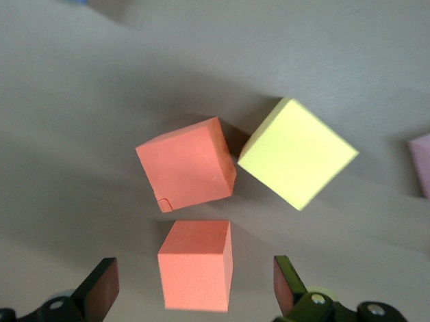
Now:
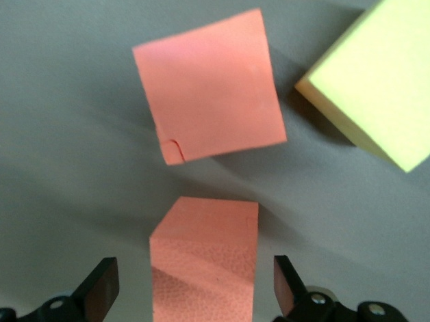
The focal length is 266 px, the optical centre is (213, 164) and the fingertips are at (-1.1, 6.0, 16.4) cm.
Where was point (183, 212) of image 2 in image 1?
[178, 233]
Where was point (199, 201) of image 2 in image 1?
[188, 223]
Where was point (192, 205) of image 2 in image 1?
[184, 227]
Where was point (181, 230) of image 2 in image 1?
[176, 248]
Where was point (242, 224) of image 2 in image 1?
[217, 239]
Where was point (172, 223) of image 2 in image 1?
[171, 242]
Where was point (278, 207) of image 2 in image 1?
[241, 221]
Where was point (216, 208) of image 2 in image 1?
[198, 229]
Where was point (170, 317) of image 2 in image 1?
[175, 302]
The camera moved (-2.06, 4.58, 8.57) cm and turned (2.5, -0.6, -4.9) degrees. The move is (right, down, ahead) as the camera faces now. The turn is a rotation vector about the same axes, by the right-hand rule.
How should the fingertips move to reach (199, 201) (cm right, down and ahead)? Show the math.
Match in image 1: (188, 223)
Lens distortion: small
With the camera's turn undone = (188, 223) rotated by (-2.5, 0.6, 4.9) degrees = (185, 233)
Shift in y = 233 − 201 = 32 px
Pixels from centre = 233 − 164 = 69 px
Depth = (focal length × move down − pixels from centre × move ahead) / shift = (266 × 4.58 − 69 × 8.57) / 32 = (1218.28 − 591.33) / 32 = 626.95 / 32 = 19.6 cm
Right of the camera = (x − centre x) × depth / focal length = (199 − 213) × 19.6 / 266 = -1.0 cm
Down from the camera = (y − centre y) × depth / focal length = (201 − 164) × 19.6 / 266 = 2.7 cm
Offset = (right, down, depth) − fingertips = (-1.0, 2.7, 19.6) − (-1.1, 6.0, 16.4) = (0.1, -3.3, 3.2) cm
Would the fingertips close on that exact spot? no
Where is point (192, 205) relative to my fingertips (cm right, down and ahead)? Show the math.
Match in image 1: (184, 227)
Lens distortion: small
With the camera's turn undone = (184, 227) rotated by (-2.5, 0.6, 4.9) degrees = (181, 237)
Shift in y = 237 − 205 = 32 px
Pixels from centre = 237 − 164 = 73 px
Depth = (focal length × move down − pixels from centre × move ahead) / shift = (266 × 4.58 − 73 × 8.57) / 32 = (1218.28 − 625.61) / 32 = 592.67 / 32 = 18.5 cm
Right of the camera = (x − centre x) × depth / focal length = (192 − 213) × 18.5 / 266 = -1.5 cm
Down from the camera = (y − centre y) × depth / focal length = (205 − 164) × 18.5 / 266 = 2.9 cm
Offset = (right, down, depth) − fingertips = (-1.5, 2.9, 18.5) − (-1.1, 6.0, 16.4) = (-0.4, -3.1, 2.1) cm
Would the fingertips close on that exact spot? no
